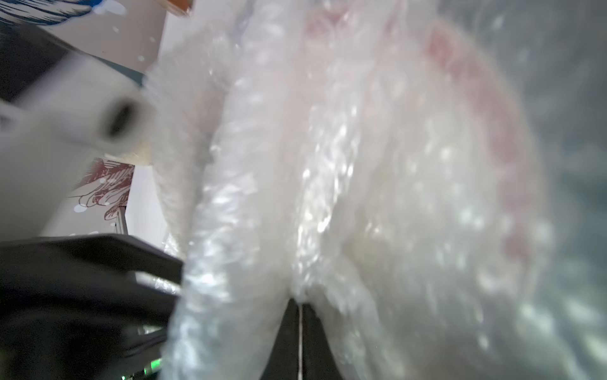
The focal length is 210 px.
### Can you tell how far the spot at pixel (104, 35) is from the camera? Answer in a sentence.
The camera is separated from the spot at pixel (104, 35) by 33.5 centimeters.

### What's the z-distance of the spot at pixel (320, 322) from the camera? Answer in a sentence.
The distance from the camera to the spot at pixel (320, 322) comes out to 7.9 centimeters.

### I'd like to know the distance between the spot at pixel (90, 206) and the spot at pixel (77, 15). Answer in a sentence.
The segment joining the spot at pixel (90, 206) and the spot at pixel (77, 15) has a length of 32.4 centimeters.

### Give me the direct distance from the spot at pixel (328, 334) to the spot at pixel (320, 322). Answer in a sentence.
The straight-line distance between the spot at pixel (328, 334) and the spot at pixel (320, 322) is 1.2 centimeters.

